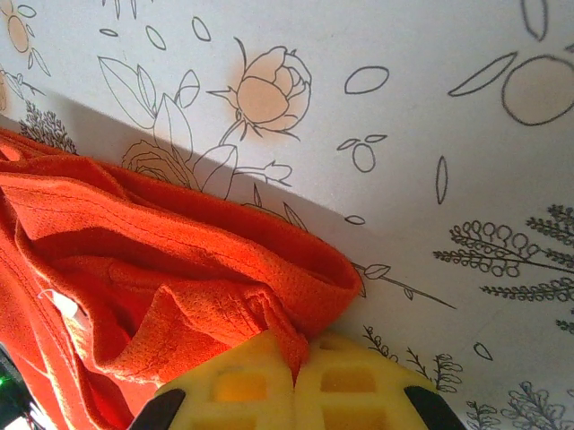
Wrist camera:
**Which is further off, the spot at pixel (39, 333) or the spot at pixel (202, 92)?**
The spot at pixel (39, 333)

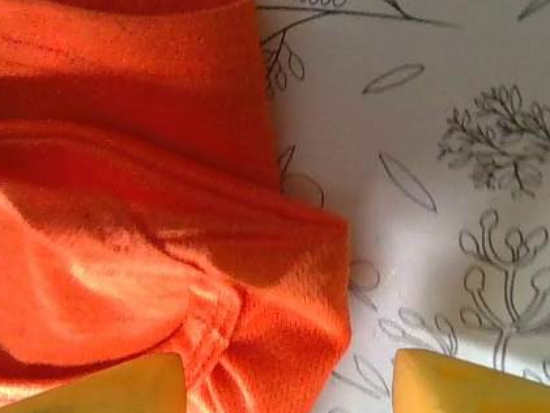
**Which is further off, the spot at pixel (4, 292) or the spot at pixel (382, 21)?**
The spot at pixel (4, 292)

